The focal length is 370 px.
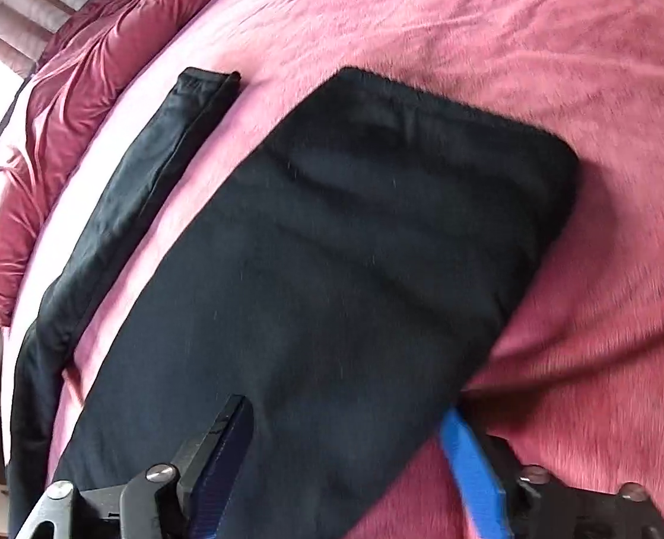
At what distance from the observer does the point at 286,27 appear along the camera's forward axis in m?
0.353

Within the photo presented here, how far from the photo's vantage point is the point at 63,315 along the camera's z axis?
26.3 centimetres

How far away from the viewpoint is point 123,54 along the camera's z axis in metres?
0.723

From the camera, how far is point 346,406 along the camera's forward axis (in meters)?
0.118

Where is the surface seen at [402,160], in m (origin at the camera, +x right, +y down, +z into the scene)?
(0.029, -0.046, 0.148)

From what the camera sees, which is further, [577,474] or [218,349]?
[218,349]

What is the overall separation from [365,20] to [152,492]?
349 millimetres

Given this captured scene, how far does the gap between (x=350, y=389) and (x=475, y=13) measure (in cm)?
26.7

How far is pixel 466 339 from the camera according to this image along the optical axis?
4.33 inches

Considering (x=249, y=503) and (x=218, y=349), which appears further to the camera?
(x=218, y=349)

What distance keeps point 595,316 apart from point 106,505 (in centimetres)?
15.9

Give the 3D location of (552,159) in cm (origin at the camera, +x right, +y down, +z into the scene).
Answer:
(8.4, -4.5, 11.9)

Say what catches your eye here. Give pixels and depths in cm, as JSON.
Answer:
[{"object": "narrow black leg", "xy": [129, 198], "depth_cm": 27.3}, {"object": "bed cover", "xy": [645, 188], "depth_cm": 11.3}, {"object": "crumpled dark-red duvet", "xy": [82, 69], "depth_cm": 71.2}, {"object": "pants", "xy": [349, 276], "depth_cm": 13.9}]

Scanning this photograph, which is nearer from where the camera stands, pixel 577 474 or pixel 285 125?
pixel 577 474

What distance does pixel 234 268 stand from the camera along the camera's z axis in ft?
0.556

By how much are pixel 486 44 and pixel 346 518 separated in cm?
26.6

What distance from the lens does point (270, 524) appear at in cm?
11.2

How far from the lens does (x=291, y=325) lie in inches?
5.61
